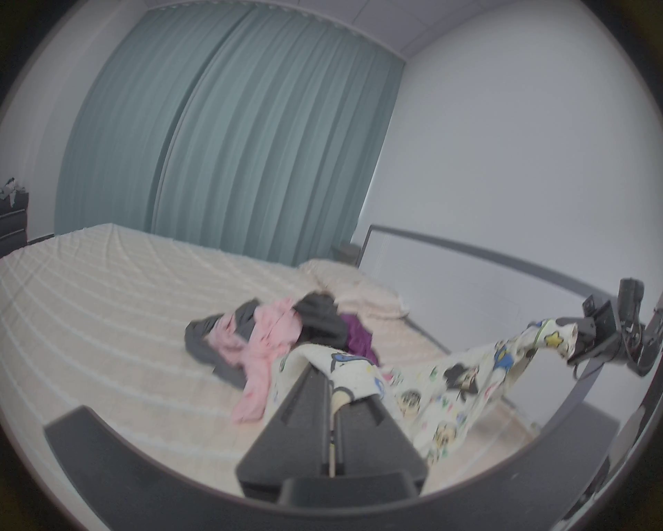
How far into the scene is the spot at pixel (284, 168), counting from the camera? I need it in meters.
1.289 meters.
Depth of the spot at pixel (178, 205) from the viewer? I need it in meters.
1.103 meters.
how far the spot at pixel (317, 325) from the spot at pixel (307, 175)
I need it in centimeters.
130.3 centimeters.
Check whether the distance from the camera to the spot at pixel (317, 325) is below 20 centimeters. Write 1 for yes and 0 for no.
0
